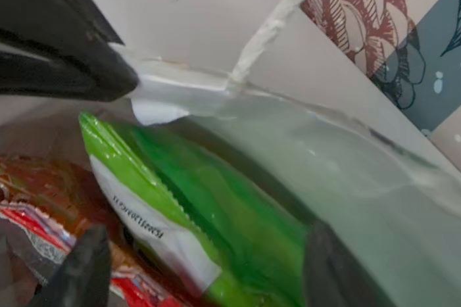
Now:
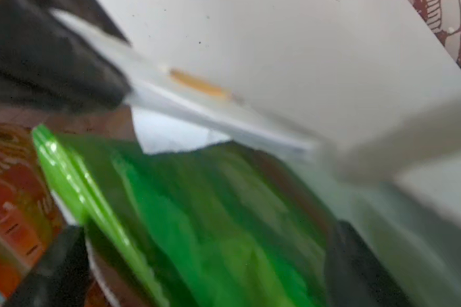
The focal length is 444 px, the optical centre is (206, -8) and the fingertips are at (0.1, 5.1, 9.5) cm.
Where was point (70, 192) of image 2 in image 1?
[106, 149]
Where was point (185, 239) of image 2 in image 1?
[174, 167]
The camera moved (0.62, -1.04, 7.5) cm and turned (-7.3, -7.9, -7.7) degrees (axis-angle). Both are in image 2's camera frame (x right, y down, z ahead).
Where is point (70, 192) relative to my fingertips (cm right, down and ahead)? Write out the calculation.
Match in image 1: (106, 149)
Lens distortion: small
Corrected for the turn = (106, 149) rotated by (7.3, 7.9, 7.7) degrees = (156, 75)
Shift in y = 75 - 192 = -117 px
Pixels from centre = 75 - (-8) = 83 px
Depth = (focal length * move down - pixels from centre * move ahead) / shift = (444 * (-1.04) - 83 * 7.5) / (-117) = (-461.76 - 622.5) / (-117) = -1084.26 / (-117) = 9.3 cm
Right of the camera ≈ -2.9 cm
Down from the camera ≈ 3.9 cm
From the fingertips = (right, down, depth) - fingertips = (-2.9, 3.9, 9.3) - (0.1, 5.1, 9.5) = (-3.0, -1.2, -0.2) cm
Between the fingers? maybe
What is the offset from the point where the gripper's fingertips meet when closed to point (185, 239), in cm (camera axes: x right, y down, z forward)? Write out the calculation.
Match in image 1: (174, 167)
Lens distortion: small
Corrected for the turn = (174, 167) rotated by (7.3, 7.9, 7.7) degrees = (217, 103)
Shift in y = 103 - 239 = -136 px
Pixels from centre = 103 - (-8) = 111 px
Depth = (focal length * move down - pixels from centre * move ahead) / shift = (444 * (-1.04) - 111 * 7.5) / (-136) = (-461.76 - 832.5) / (-136) = -1294.26 / (-136) = 9.5 cm
Right of the camera ≈ -0.5 cm
Down from the camera ≈ 4.9 cm
From the fingertips = (right, down, depth) - fingertips = (-0.5, 4.9, 9.5) - (0.1, 5.1, 9.5) = (-0.6, -0.2, 0.0) cm
Between the fingers? yes
